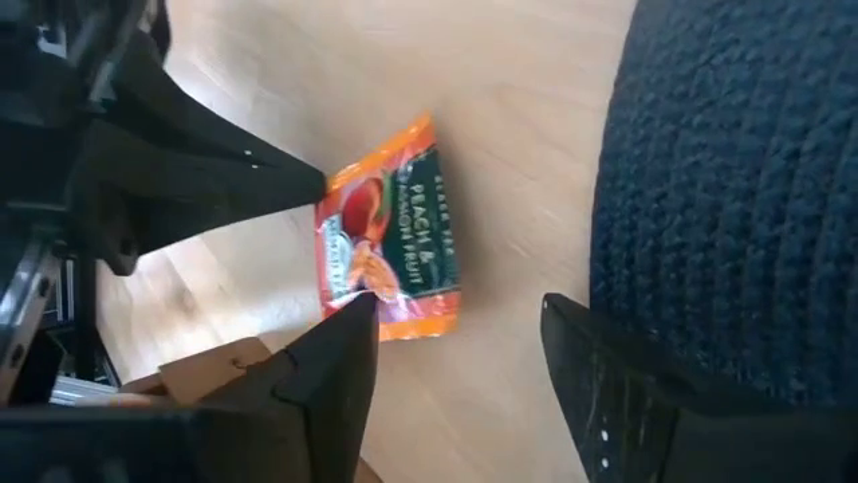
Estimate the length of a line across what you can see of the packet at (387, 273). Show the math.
Physical span ~ 6.4 cm
Edges: (368, 156), (399, 339)
Span in pixels = sqrt((399 - 368)**2 + (339 - 156)**2) = 186 px
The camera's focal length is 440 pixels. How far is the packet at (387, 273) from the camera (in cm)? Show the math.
Distance = focal length * physical span / span in pixels = 440 * 6.4 / 186 = 15.1 cm
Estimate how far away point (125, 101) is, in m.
0.145
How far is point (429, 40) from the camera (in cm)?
13.2
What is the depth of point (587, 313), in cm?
9.0
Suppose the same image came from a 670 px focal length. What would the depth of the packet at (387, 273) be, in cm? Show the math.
Distance = focal length * physical span / span in pixels = 670 * 6.4 / 186 = 23.1 cm
